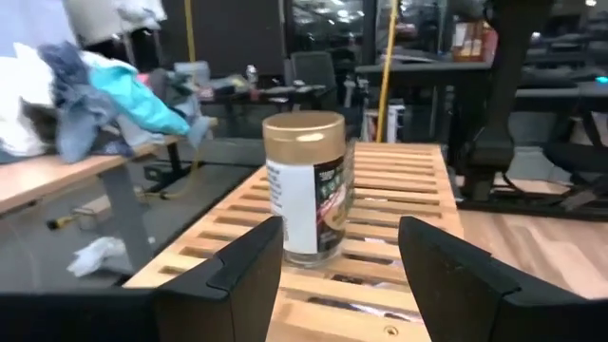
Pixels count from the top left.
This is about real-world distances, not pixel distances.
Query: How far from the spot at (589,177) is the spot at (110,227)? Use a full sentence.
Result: The distance separating the spot at (110,227) and the spot at (589,177) is roughly 2.363 metres.
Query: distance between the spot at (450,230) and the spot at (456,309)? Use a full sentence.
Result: The Euclidean distance from the spot at (450,230) to the spot at (456,309) measures 0.234 metres.
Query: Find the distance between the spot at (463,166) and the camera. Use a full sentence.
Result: The picture puts the spot at (463,166) at a depth of 0.622 metres.
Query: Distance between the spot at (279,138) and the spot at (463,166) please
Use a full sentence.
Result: The spot at (279,138) and the spot at (463,166) are 0.535 metres apart.
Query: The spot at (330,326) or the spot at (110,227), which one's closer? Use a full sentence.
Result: Looking at the spot at (110,227) and the spot at (330,326), what sits nearer the lens is the spot at (330,326).
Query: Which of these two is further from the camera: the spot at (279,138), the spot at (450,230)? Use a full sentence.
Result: Between the spot at (450,230) and the spot at (279,138), the one that lies farther from the camera is the spot at (450,230).
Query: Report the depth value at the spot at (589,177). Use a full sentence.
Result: Seen from the camera, the spot at (589,177) lies at a depth of 0.664 metres.
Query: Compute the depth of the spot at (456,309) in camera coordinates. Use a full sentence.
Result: The spot at (456,309) has a depth from the camera of 0.068 metres.
